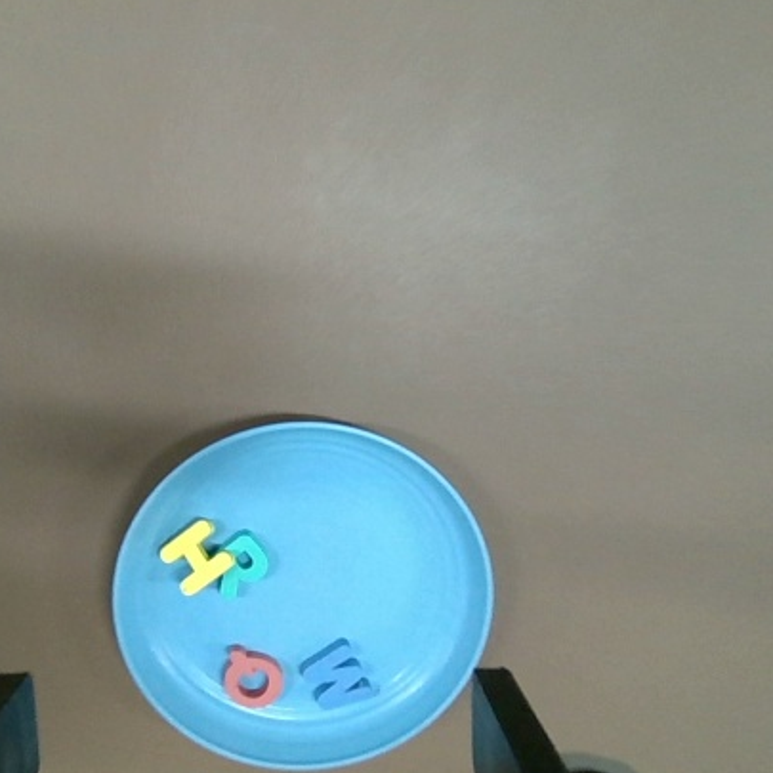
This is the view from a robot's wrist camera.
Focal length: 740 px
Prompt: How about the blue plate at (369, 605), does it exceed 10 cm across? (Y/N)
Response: Y

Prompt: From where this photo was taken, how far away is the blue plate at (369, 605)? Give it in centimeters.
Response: ~40.7 cm

